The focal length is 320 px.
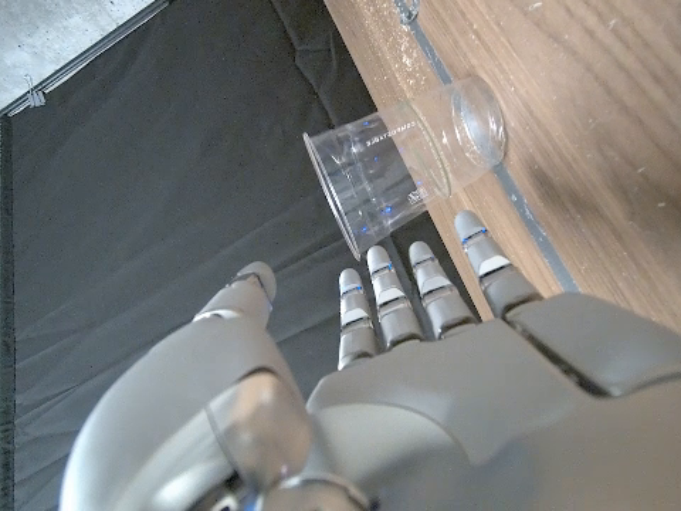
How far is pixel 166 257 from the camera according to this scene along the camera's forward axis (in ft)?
2.033

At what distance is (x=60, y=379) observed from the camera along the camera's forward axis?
595 millimetres

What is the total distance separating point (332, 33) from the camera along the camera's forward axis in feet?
2.255

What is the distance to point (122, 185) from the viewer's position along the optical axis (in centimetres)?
71.2

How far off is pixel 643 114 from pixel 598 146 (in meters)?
0.026

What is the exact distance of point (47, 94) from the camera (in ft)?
2.929

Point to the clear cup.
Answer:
(400,148)

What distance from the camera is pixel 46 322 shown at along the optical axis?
0.647 m

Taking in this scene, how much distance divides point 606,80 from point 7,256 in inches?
41.46

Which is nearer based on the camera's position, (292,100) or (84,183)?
(292,100)

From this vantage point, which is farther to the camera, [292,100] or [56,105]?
[56,105]

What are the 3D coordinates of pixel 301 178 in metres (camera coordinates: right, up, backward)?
(-0.072, 0.133, -0.596)

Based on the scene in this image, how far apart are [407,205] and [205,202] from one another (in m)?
0.531

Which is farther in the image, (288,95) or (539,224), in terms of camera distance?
(288,95)

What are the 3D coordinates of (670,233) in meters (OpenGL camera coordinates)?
(0.133, 0.008, -0.123)

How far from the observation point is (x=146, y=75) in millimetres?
805

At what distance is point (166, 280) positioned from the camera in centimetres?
60.3

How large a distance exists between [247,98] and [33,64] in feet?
2.373
